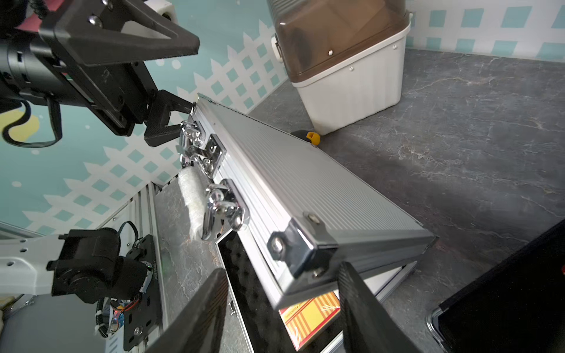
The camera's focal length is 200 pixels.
<question>In this photo, does the point at (274, 268) lie less than 0.066 m from the point the shot was taken from?</question>
<answer>no</answer>
<question>The point at (227, 18) — depth?</question>
<answer>approximately 0.560 m</answer>
<question>The point at (167, 221) or the point at (161, 160): which one is nearer the camera?</question>
<answer>the point at (167, 221)</answer>
<question>Say the depth of the point at (496, 227).</question>
<answer>approximately 0.251 m</answer>
<question>Depth to the point at (242, 241), please.</question>
<answer>approximately 0.109 m</answer>
